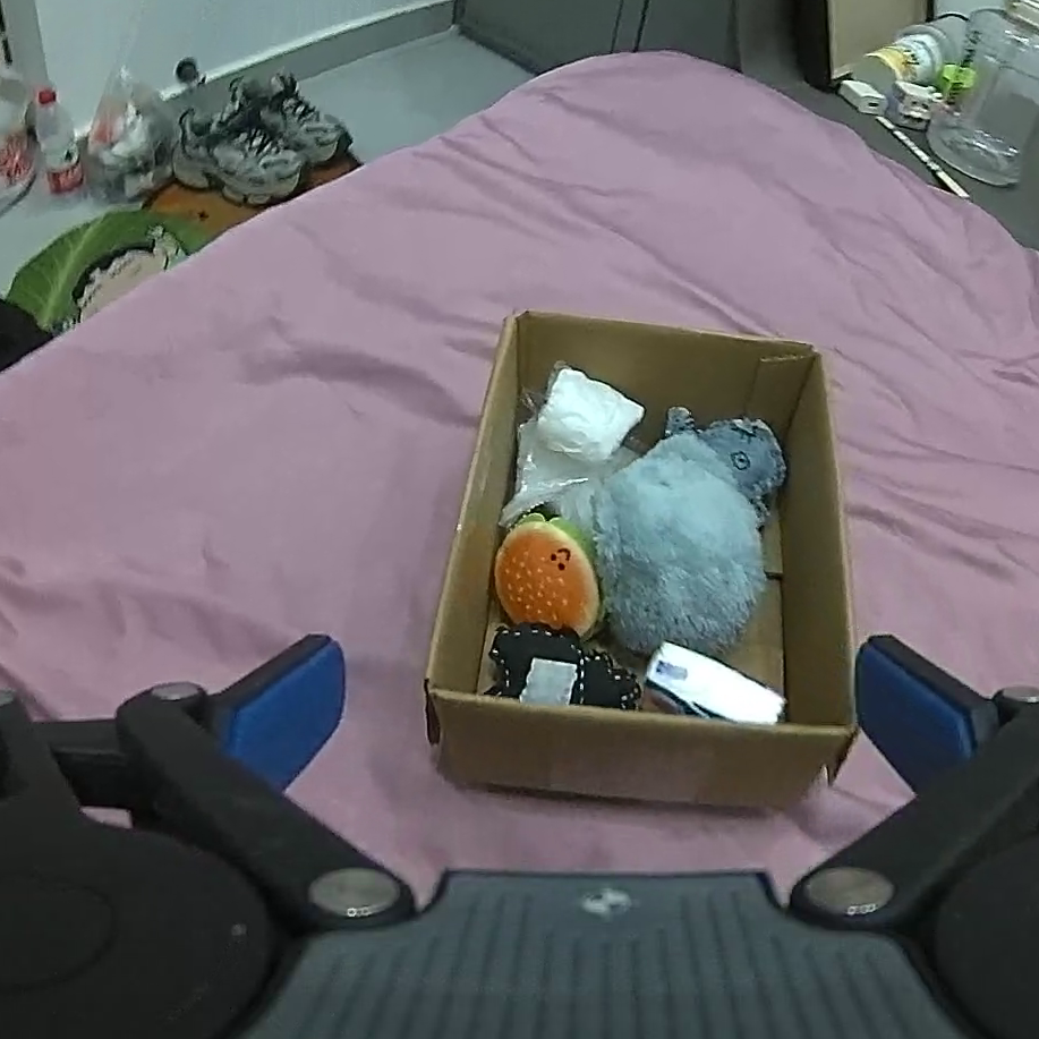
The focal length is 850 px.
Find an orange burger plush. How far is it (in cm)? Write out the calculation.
Pixel: (548, 578)
Edges: (540, 624), (561, 519)
Apparent size = √((561 - 540)² + (624 - 519)²) = 107 px
True size ≈ 4.6 cm
Distance from the camera = focal length · true size / apparent size = 850 · 4.6 / 107 = 36.5 cm
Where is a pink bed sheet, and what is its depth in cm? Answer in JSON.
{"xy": [271, 414], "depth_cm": 44.3}
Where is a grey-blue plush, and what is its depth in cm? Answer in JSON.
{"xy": [679, 550], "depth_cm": 33.2}
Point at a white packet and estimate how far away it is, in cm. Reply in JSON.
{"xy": [713, 686], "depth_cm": 29.1}
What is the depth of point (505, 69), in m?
1.59
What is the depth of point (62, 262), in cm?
106.4
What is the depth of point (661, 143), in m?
0.65
